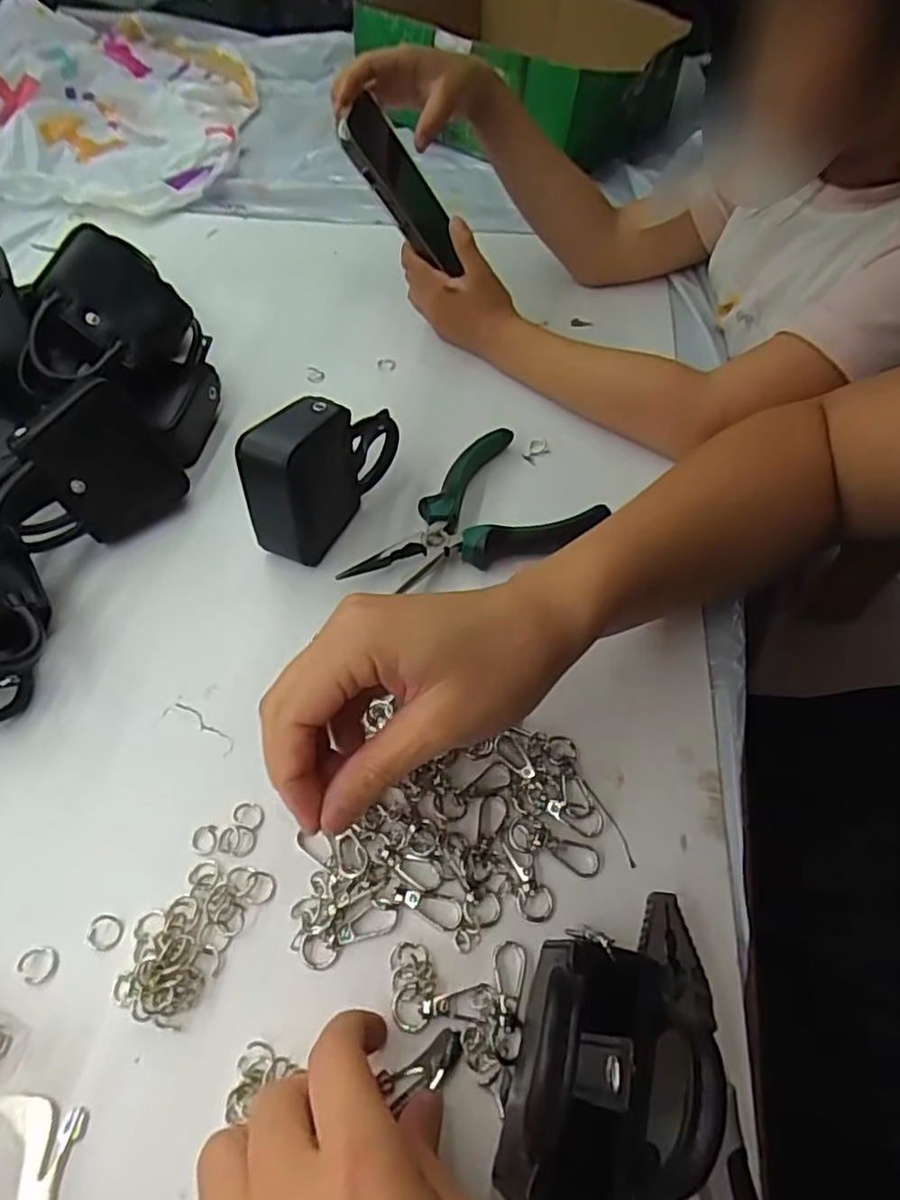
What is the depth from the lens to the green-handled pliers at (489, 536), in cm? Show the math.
Edge pixels: (348, 579), (502, 429)
True size across the line of sight ≈ 12.5 cm
Apparent size = √((502 − 348)² + (579 − 429)²) = 215 px
Focal length ≈ 650 px
Distance = focal length × true size ÷ apparent size = 650 × 12.5 ÷ 215 = 37.8 cm
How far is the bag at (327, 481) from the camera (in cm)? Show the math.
Edge pixels: (314, 395), (314, 567)
True size across the line of sight ≈ 9.8 cm
Apparent size = 567 − 395 = 172 px
Distance = focal length × true size ÷ apparent size = 650 × 9.8 ÷ 172 = 37.0 cm
